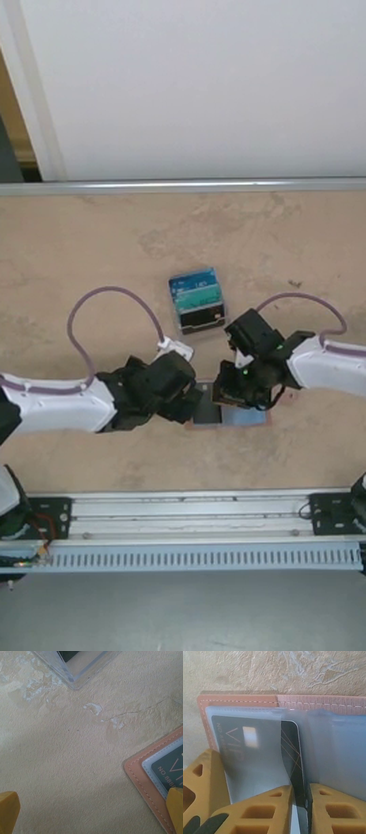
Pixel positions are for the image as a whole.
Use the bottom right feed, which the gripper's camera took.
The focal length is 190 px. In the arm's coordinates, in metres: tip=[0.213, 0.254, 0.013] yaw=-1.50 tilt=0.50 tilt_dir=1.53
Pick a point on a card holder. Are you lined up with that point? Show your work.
Card holder: at (329, 702)
Where the gripper would land: (301, 792)
Error right in the picture ≈ 0.010 m
Error up in the picture ≈ 0.048 m
Picture right, in the arm's axes = (cos(yaw), sin(yaw)) = (cos(-1.50), sin(-1.50)) = (0.071, -0.997)
Picture up, in the arm's axes = (-sin(yaw), cos(yaw)) = (0.997, 0.071)
Move = error right × picture right + error up × picture up = 0.010 × (0.071, -0.997) + 0.048 × (0.997, 0.071) = (0.049, -0.007) m
Goal = tip + move = (0.213, 0.254) + (0.049, -0.007) = (0.262, 0.247) m
Distance to move = √(0.049² + (-0.007)²) = 0.049 m
Lined up (within 0.02 m)? 0.049 ≥ 0.02, so no
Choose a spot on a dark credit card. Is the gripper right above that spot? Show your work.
Dark credit card: at (292, 750)
Where the gripper would land: (301, 792)
Error right in the picture ≈ -0.005 m
Error up in the picture ≈ 0.024 m
Picture right, in the arm's axes = (cos(yaw), sin(yaw)) = (cos(-1.50), sin(-1.50)) = (0.071, -0.997)
Picture up, in the arm's axes = (-sin(yaw), cos(yaw)) = (0.997, 0.071)
Move = error right × picture right + error up × picture up = -0.005 × (0.071, -0.997) + 0.024 × (0.997, 0.071) = (0.024, 0.007) m
Goal = tip + move = (0.213, 0.254) + (0.024, 0.007) = (0.237, 0.261) m
Distance to move = √(0.024² + 0.007²) = 0.025 m
Lined up (within 0.02 m)? 0.025 ≥ 0.02, so no
